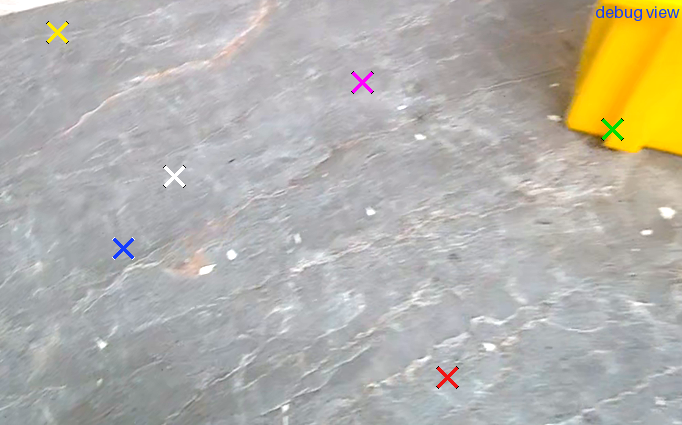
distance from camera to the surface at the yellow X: 38.1 cm
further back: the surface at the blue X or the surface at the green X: the surface at the green X
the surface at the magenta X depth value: 34.5 cm
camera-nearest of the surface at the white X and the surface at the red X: the surface at the red X
